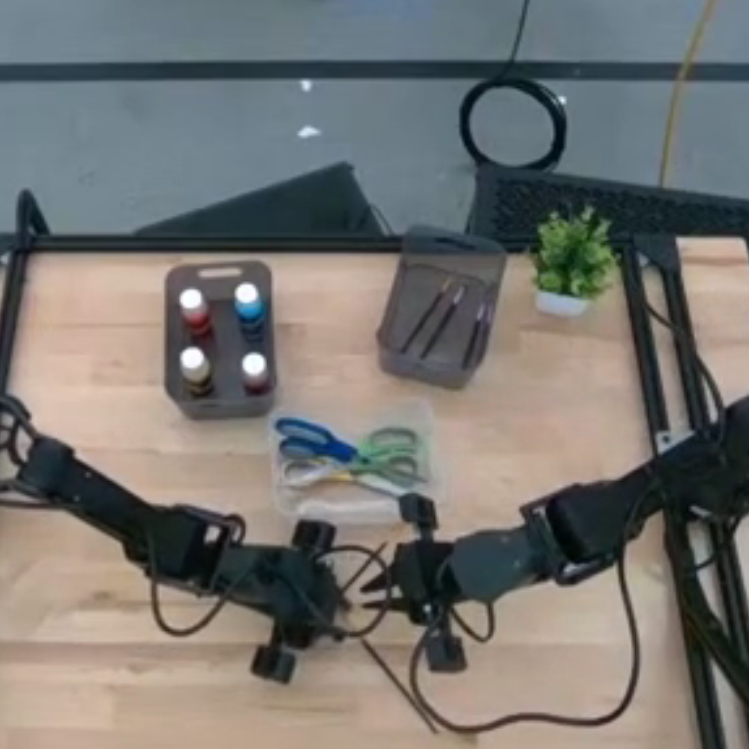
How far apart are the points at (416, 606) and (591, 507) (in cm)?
19.5
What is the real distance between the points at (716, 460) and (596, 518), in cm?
11.7
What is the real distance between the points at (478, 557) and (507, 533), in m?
0.03
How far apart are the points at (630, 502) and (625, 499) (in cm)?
0.5
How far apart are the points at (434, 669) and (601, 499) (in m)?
0.22
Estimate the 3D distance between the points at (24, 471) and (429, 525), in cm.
40.2
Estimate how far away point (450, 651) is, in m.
0.78
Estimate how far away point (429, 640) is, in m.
0.78
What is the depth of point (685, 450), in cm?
70.6
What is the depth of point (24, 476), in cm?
69.9
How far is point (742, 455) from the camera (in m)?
0.67
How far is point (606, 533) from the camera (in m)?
0.75
